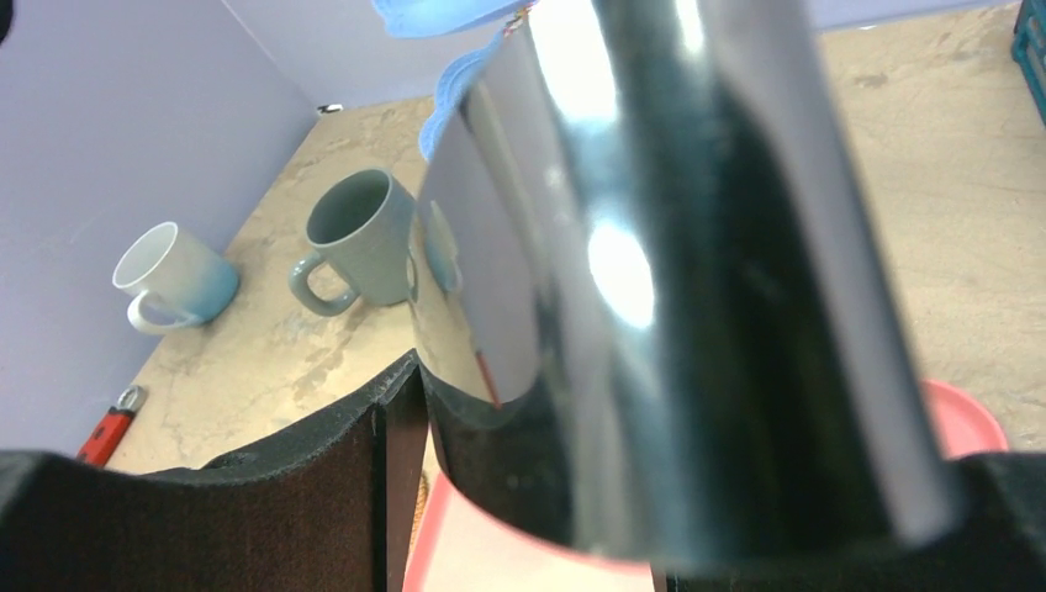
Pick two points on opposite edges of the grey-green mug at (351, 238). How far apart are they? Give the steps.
Physical size ~ 12.2 cm
Opposite edges: (348, 307), (355, 173)
Size in the image = sqrt((355 - 348)**2 + (307 - 173)**2) = 134 px
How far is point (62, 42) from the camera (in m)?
0.575
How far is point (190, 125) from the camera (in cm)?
68.6
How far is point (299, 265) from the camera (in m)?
0.451
